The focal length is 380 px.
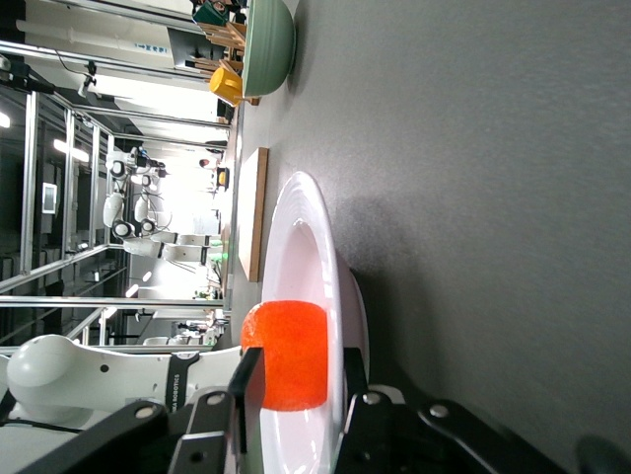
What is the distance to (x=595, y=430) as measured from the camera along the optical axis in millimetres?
83

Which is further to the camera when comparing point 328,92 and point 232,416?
point 328,92

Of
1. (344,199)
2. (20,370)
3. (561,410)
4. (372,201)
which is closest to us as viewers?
(561,410)

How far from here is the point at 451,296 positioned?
0.137 meters

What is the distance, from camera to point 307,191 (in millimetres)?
212

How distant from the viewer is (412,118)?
17.4 centimetres

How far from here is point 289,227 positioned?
0.271 m

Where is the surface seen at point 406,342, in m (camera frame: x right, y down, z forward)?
(0.038, 0.044, 0.163)

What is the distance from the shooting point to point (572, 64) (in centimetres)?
9.6

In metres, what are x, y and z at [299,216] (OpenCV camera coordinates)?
(-0.012, -0.014, 0.247)

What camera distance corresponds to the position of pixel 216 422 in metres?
0.107

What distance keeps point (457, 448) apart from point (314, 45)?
0.369m

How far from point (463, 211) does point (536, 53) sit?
0.169 feet

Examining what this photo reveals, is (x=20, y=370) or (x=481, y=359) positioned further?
(x=20, y=370)

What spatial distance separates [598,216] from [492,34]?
0.075 meters

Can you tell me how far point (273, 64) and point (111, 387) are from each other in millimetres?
556

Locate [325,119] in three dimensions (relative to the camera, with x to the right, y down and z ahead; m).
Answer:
(0.006, -0.098, 0.315)

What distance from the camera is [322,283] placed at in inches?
10.14

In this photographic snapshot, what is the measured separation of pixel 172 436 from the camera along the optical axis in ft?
0.356

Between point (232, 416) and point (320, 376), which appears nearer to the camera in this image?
point (232, 416)

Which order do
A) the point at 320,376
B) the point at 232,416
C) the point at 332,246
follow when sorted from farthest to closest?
the point at 320,376 → the point at 332,246 → the point at 232,416

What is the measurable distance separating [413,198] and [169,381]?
25.06 inches

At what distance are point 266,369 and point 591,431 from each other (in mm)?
133
